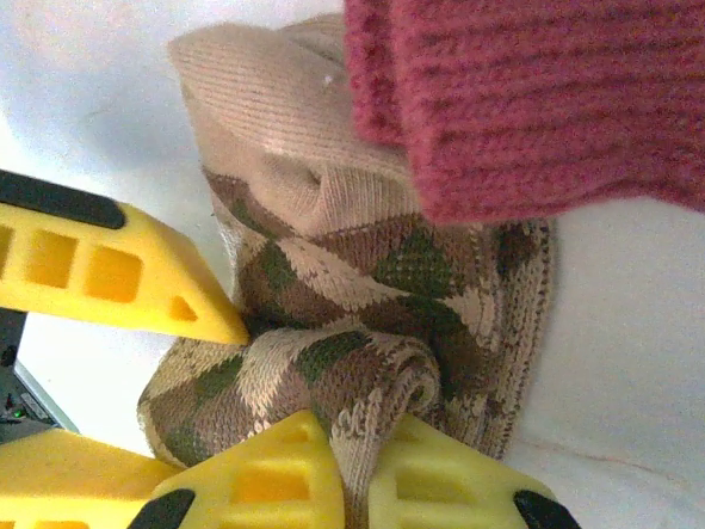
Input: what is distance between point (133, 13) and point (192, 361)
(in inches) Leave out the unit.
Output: 3.8
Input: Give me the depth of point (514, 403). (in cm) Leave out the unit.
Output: 8.5
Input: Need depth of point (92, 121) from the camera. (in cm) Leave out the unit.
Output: 16.6
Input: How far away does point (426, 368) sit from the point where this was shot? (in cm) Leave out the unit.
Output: 7.8
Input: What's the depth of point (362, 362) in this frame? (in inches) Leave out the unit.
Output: 2.9
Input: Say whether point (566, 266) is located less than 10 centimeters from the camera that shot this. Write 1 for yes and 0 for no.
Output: 1
